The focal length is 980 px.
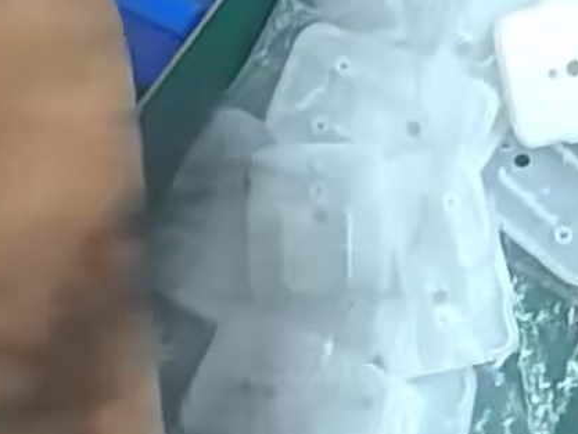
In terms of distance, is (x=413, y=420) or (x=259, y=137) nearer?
(x=413, y=420)

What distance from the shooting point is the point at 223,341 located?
307 mm

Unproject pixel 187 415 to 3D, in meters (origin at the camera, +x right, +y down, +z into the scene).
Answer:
(-0.031, 0.061, 0.300)

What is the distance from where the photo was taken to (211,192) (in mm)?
330

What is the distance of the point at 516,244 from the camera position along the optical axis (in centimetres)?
32.0

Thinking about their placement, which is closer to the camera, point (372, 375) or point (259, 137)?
point (372, 375)

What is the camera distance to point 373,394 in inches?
11.66

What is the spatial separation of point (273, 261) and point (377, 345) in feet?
0.14

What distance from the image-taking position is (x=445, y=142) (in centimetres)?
32.3

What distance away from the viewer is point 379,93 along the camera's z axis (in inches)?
12.81

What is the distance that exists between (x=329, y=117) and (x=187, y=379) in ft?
0.32

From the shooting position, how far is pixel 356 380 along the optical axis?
0.30 meters

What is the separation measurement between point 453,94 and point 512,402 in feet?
0.33

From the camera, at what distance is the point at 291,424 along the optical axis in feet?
0.97

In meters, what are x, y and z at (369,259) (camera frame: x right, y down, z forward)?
(0.026, 0.014, 0.314)

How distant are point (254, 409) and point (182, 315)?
0.04 m

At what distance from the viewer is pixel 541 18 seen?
31.9 cm

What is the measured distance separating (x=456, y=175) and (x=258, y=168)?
0.213 ft

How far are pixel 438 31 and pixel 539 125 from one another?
45 mm

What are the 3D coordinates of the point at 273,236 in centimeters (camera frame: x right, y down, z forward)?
(-0.5, 0.6, 32.1)
